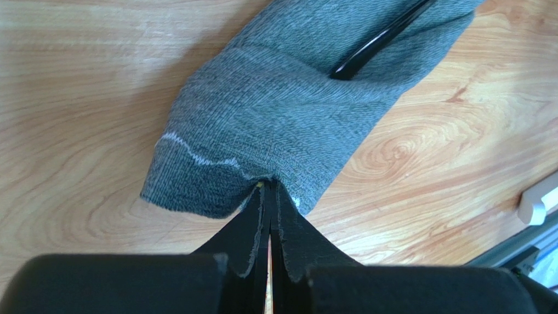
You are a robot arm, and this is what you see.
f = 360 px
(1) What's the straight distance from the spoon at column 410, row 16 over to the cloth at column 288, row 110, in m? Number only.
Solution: 0.085
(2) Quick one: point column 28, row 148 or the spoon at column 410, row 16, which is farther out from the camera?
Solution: spoon at column 410, row 16
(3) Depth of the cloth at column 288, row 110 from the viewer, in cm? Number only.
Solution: 14.0
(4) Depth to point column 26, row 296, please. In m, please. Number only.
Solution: 0.031
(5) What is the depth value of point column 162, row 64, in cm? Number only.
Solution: 12.8
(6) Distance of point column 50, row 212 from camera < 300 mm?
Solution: Yep.
